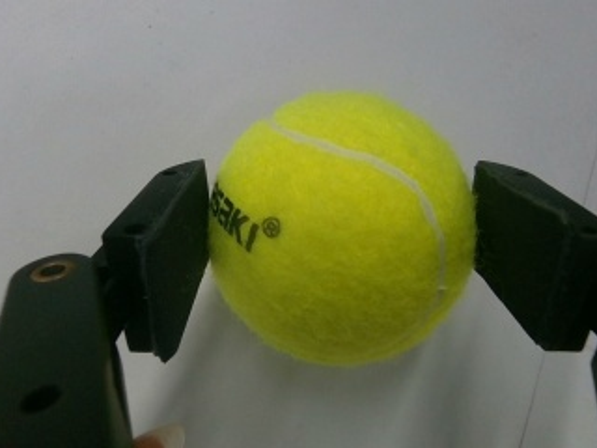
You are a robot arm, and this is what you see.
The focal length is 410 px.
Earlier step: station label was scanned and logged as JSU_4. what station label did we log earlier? The station label logged earlier was JSU_4.
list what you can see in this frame A yellow-green tennis ball, black gripper fingers, a pale surface and what looks like a fingertip at the bottom edge.
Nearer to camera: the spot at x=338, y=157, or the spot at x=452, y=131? spot at x=338, y=157
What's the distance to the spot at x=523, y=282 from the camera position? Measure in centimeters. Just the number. 8.4
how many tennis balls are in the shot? just one
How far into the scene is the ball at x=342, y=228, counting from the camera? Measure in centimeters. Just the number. 6.6
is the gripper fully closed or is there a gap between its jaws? open, with a gap between the jaws
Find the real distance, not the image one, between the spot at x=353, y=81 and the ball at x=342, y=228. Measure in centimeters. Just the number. 11.8
